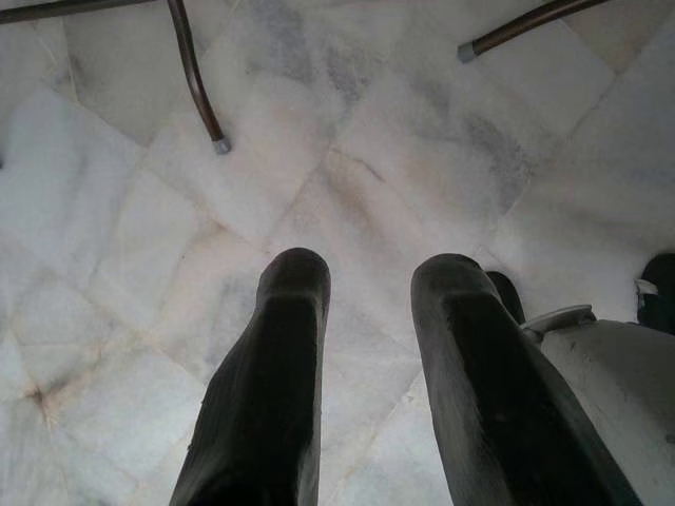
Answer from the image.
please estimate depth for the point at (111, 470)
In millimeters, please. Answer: About 763 mm.
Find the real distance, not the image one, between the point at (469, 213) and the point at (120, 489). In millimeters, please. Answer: It's about 745 mm.
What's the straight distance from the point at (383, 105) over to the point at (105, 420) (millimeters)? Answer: Around 700 mm.
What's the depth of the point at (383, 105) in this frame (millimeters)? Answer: 649 mm from the camera.
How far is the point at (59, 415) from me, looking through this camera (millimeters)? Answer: Somewhere near 781 mm.
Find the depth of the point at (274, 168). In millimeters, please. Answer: The depth is 681 mm.
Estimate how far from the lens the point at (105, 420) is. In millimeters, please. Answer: It's 761 mm away.
